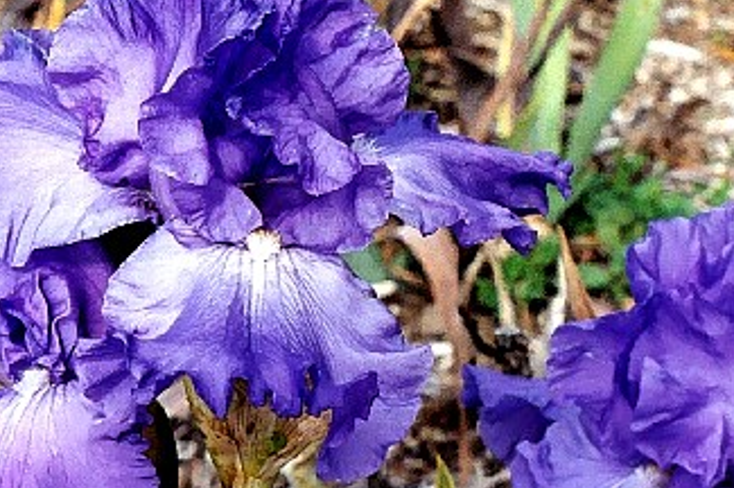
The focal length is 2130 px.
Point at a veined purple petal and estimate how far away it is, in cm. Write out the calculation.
Position in the image: (263, 326)
Opposite edges: (111, 283), (425, 373)
Size in the image = sqrt((425 - 111)^2 + (373 - 283)^2) = 327 px
True size: about 9.2 cm
Distance from the camera = focal length * true size / size in the image = 2130 * 9.2 / 327 = 59.9 cm
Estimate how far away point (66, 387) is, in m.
0.63
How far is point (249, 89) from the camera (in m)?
0.61
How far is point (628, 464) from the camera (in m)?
0.72
